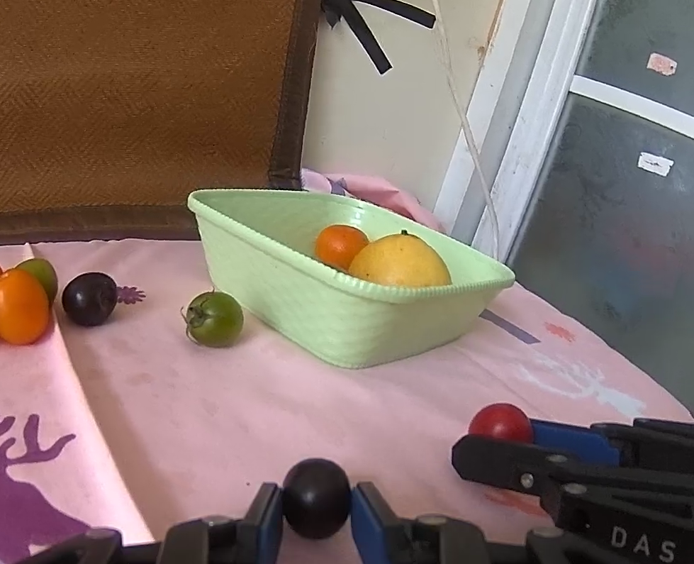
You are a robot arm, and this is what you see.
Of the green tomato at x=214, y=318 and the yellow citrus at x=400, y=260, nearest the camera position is the green tomato.
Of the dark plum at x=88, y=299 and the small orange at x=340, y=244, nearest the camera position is the dark plum.
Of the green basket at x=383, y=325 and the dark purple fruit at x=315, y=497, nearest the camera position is the dark purple fruit.
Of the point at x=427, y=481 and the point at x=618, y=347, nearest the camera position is the point at x=427, y=481.
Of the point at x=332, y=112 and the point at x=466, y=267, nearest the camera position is the point at x=466, y=267.
